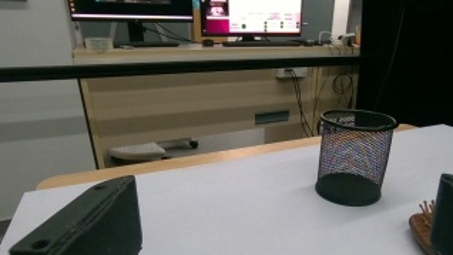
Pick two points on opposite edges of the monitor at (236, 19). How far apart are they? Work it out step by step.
Real span: about 59.0 cm
Edges: (201, 19), (301, 19)
Span in the image = 301 - 201 = 100 px
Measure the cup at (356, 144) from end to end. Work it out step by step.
Real span: about 12.6 cm
Edges: (351, 206), (359, 110)
Span in the image = sqrt((359 - 351)^2 + (206 - 110)^2) = 96 px
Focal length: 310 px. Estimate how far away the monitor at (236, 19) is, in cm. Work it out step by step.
Distance = focal length * real span / span in the image = 310 * 59.0 / 100 = 182.9 cm
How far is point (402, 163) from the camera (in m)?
0.498
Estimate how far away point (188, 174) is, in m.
0.456
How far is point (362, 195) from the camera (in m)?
0.369
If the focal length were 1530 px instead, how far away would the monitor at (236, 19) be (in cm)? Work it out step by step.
Distance = focal length * real span / span in the image = 1530 * 59.0 / 100 = 902.7 cm
